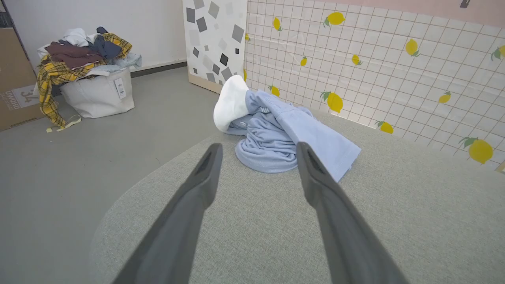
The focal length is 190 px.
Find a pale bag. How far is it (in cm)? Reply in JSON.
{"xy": [92, 96], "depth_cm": 101.2}
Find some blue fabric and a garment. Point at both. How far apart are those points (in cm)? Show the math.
Blue fabric: pixel (283, 124), depth ≈ 29.5 cm
Garment: pixel (77, 56), depth ≈ 88.1 cm
Offset across the image ≈ 94.9 cm
Depth offset = 88.1 - 29.5 = 58.6 cm
Straight-line distance = sqrt(offset across the image^2 + depth offset^2) = sqrt(94.9^2 + 58.6^2) = 111.5 cm
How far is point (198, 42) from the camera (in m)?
1.332
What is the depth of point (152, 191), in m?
0.285
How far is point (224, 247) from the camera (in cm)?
21.0
